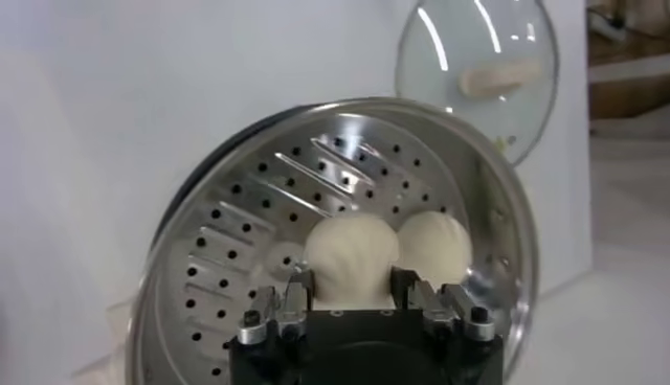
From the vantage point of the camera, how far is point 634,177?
1.06m

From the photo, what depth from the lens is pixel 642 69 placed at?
1.10 meters

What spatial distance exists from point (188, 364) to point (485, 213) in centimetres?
27.6

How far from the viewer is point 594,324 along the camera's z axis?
1.810 feet

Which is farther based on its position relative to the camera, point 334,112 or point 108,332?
point 108,332

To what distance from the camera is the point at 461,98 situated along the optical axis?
48.7 centimetres

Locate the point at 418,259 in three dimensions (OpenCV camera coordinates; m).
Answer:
(0.067, 0.051, 0.286)

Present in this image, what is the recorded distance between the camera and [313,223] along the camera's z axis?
277 mm

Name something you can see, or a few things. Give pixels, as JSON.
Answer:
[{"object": "steamed baozi", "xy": [351, 257]}]

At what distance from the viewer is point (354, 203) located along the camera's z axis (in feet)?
0.95

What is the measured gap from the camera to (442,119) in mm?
222

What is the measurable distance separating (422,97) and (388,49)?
0.08m

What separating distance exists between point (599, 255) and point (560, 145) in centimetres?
30.7

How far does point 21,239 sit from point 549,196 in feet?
2.37

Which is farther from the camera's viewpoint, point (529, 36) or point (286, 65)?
point (529, 36)

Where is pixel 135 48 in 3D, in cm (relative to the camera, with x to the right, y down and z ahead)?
(-20.1, -15.0, 34.0)

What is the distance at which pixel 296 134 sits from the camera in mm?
256

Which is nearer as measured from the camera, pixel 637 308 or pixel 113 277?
pixel 113 277
